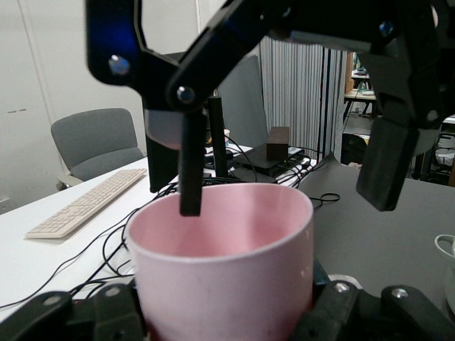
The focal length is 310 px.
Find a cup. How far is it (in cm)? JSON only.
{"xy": [222, 261], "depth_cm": 8.6}
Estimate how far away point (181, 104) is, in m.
0.103
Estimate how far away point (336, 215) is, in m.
0.903
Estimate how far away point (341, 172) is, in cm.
117.8
